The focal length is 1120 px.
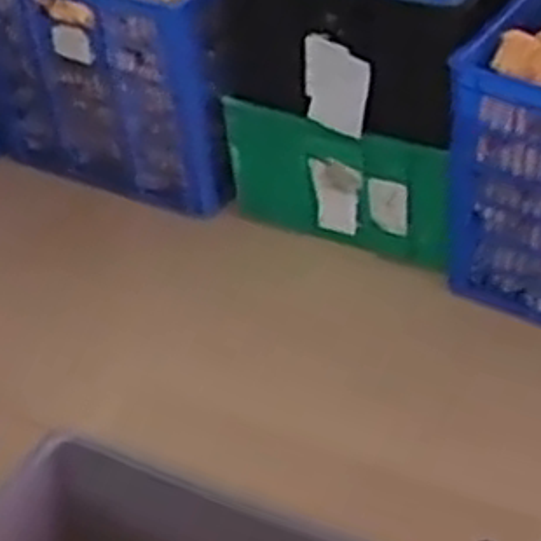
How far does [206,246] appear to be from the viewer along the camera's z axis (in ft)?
6.508

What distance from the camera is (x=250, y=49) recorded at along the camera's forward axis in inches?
71.46

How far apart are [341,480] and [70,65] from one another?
856 millimetres

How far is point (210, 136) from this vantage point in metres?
1.859

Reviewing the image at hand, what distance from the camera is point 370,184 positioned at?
1809mm

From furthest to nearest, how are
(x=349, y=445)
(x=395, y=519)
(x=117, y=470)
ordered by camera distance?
(x=349, y=445) → (x=395, y=519) → (x=117, y=470)

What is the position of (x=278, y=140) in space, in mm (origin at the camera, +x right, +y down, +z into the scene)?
(14, -206, 1814)

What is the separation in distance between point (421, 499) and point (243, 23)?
2.688 feet

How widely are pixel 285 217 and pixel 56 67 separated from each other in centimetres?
45.2

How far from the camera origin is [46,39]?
1.908 m

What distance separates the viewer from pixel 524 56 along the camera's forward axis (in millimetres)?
1636

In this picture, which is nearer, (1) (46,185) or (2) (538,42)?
(2) (538,42)

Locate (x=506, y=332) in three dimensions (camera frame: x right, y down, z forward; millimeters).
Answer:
(370, 96, 1732)

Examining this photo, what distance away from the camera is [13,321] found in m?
1.966

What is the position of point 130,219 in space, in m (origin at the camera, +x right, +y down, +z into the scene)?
(-0.246, -0.089, 2.030)

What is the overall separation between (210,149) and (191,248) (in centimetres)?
20.3

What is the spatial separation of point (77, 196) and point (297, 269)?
446 mm

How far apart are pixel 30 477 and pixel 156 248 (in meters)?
0.817

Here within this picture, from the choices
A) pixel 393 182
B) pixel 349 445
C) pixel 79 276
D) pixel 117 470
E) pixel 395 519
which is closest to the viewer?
pixel 117 470

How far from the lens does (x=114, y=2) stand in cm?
183.7

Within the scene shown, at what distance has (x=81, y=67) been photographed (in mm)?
1919

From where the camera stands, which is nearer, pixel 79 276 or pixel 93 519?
pixel 93 519
